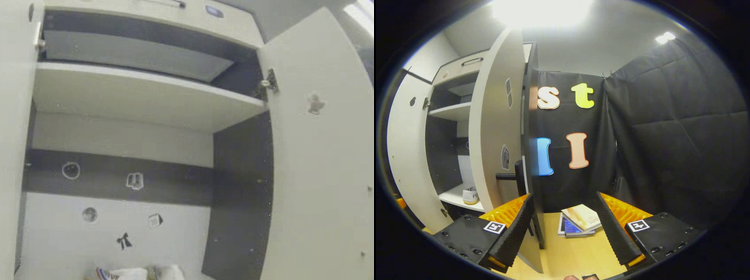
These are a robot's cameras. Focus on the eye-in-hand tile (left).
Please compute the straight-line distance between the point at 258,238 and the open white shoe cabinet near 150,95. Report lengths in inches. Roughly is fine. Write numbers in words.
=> seventeen inches
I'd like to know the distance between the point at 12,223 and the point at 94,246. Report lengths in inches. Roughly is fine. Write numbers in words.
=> sixteen inches
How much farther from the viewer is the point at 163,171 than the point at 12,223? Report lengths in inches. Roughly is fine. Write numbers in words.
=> nineteen inches
